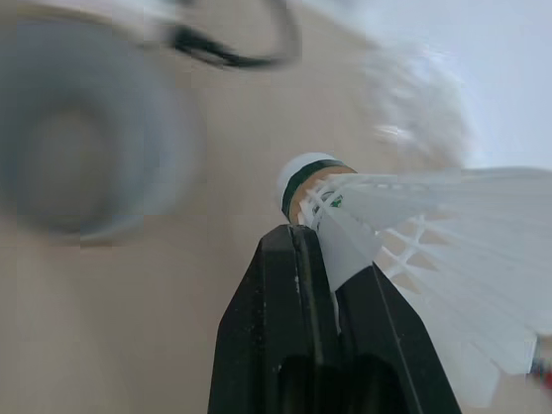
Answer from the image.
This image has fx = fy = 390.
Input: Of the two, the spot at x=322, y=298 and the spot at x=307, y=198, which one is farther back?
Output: The farther one is the spot at x=307, y=198.
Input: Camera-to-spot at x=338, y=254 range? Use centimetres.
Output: Somewhere near 7 cm.
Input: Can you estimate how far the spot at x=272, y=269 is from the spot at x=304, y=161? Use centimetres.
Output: 6 cm or so.
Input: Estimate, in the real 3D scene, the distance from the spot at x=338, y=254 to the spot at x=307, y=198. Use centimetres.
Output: My estimate is 3 cm.
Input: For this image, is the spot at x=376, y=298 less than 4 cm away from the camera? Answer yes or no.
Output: no
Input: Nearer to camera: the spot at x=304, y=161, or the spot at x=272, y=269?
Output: That's the spot at x=272, y=269.
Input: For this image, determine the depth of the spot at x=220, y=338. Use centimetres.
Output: Depth: 6 cm.
